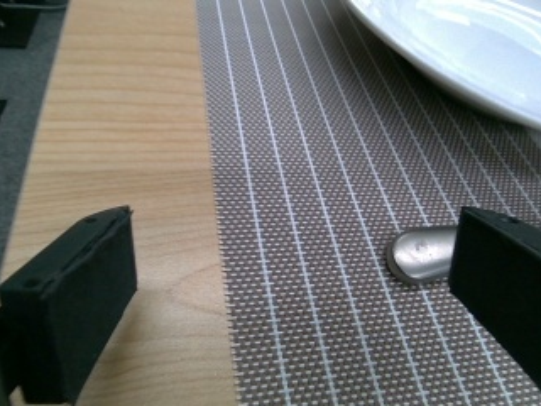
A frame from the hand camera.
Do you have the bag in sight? Nope
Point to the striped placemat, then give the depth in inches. x=308, y=170, 6 in
